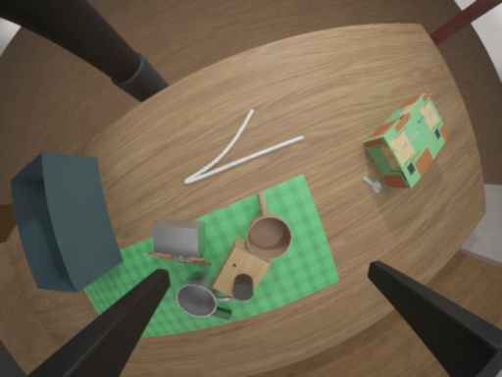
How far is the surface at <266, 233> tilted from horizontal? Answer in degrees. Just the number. 0
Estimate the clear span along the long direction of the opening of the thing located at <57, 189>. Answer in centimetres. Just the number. 23
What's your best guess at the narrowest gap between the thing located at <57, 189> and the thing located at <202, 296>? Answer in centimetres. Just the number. 15
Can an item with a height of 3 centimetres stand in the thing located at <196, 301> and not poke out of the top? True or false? True.
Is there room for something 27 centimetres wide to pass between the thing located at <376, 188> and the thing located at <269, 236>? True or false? False.
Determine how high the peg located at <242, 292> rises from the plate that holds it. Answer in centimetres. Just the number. 3
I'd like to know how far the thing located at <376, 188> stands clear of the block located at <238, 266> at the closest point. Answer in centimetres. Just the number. 23
